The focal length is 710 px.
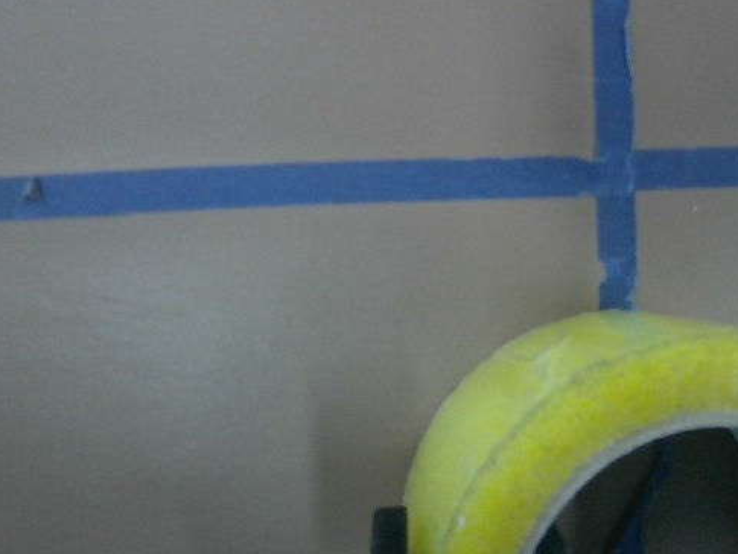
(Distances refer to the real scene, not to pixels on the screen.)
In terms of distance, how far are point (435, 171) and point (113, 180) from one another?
7.5 centimetres

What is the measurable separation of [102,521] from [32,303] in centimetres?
5.5

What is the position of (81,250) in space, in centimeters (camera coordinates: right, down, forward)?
(-6.7, -0.6, 16.9)

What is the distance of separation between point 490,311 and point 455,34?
0.067 m

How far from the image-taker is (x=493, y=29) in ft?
0.554

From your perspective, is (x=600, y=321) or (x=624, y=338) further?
(x=600, y=321)

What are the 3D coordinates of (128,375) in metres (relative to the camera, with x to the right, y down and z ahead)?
(-0.057, 0.023, 0.171)

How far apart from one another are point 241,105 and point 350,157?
2.8 cm

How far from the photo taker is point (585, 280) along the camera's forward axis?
0.564ft

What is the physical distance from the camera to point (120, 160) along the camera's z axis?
16.9 centimetres

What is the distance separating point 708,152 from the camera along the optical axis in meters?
0.171

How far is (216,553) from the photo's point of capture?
17.3cm

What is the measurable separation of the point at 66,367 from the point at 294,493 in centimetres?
6.2

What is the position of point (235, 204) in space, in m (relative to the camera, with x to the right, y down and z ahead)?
(-0.031, -0.017, 0.169)

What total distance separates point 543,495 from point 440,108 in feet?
0.305

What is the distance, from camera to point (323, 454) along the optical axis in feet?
0.565

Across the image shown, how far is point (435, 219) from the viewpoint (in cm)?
17.0

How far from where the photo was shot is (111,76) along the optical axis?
168mm

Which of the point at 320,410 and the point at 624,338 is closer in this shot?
the point at 624,338

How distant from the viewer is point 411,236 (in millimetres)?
171

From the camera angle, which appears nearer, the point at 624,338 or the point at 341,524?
the point at 624,338
